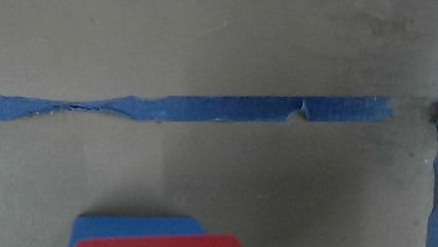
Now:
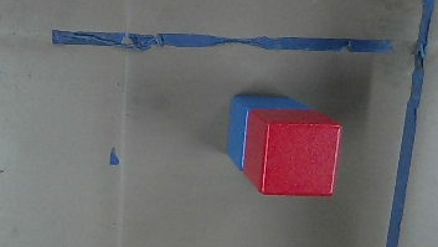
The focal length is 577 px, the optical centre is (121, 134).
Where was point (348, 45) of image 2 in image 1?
[300, 109]
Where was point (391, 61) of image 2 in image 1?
[390, 138]
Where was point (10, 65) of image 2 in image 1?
out of view
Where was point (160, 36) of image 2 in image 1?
out of view
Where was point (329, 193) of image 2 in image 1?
out of view
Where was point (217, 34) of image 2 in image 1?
[34, 93]
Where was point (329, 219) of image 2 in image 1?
out of view
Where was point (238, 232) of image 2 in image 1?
out of view
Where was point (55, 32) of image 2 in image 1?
out of view
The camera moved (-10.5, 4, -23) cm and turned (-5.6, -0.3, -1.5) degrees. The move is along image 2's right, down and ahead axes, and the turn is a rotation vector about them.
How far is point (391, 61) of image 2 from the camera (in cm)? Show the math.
Same point in image 1: (390, 138)
Lens distortion: small
With the camera's turn undone = (390, 138) rotated by (5.6, 0.3, 1.5) degrees = (395, 89)
Shift in y = 89 − 61 = 28 px
Pixels from centre = 89 − 134 = -45 px
Depth = (focal length × move down − pixels from centre × move ahead) ÷ shift = (577 × 4 − (-45) × (-23)) ÷ 28 = (2308 − 1035) ÷ 28 = 1273 ÷ 28 = 45.5 cm
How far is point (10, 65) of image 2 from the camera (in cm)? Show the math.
Same point in image 1: out of view, so can't triangulate
Estimated depth ≈ 44.9 cm
